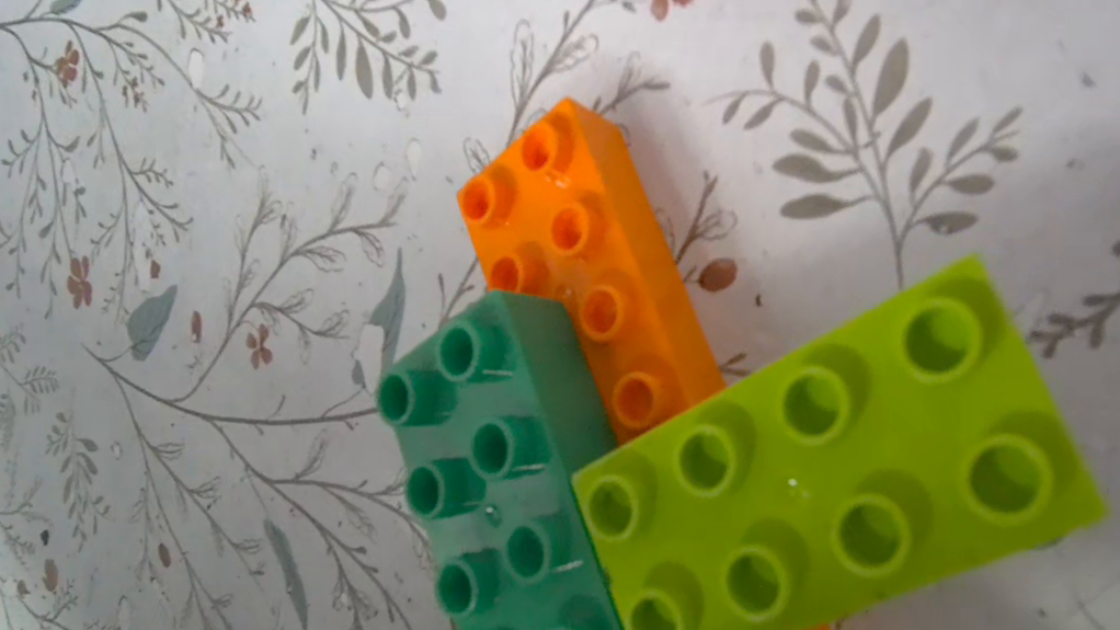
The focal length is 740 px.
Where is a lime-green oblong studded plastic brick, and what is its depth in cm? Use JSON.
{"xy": [889, 461], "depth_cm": 8.7}
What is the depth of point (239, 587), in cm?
22.1
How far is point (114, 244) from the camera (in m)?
0.256
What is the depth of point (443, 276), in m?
0.179
